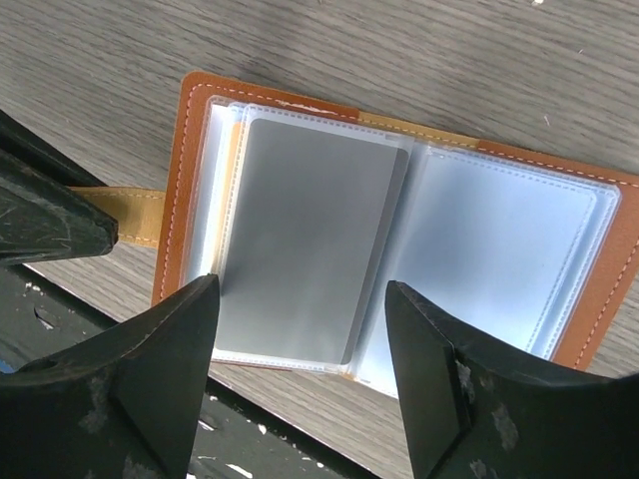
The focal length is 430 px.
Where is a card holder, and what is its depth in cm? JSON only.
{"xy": [331, 199], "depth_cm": 14.5}
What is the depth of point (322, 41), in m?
0.153
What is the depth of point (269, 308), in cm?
15.6
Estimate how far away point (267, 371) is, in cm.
19.4
